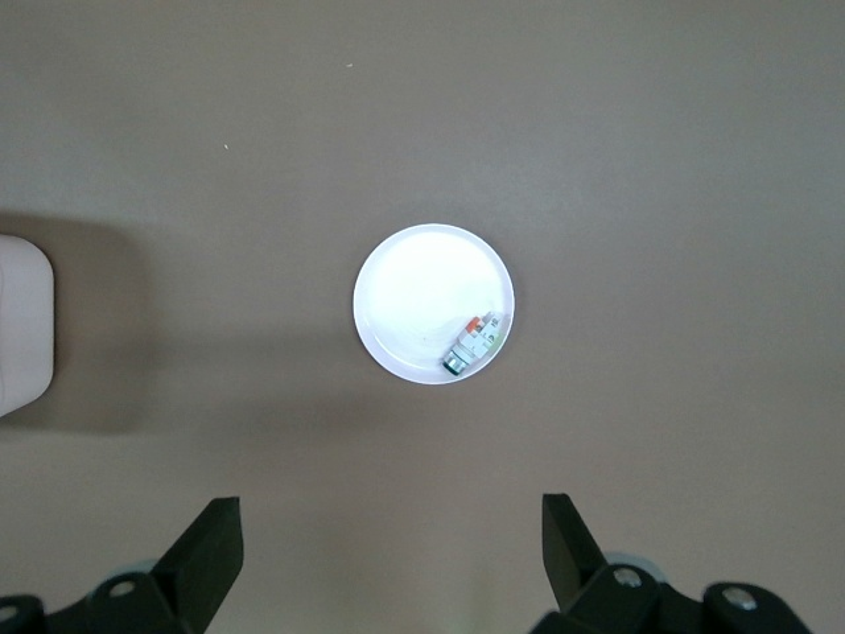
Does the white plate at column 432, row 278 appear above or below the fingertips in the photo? above
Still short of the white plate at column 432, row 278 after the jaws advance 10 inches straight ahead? yes
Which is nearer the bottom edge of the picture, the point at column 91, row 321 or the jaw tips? the jaw tips
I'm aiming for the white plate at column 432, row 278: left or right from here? right
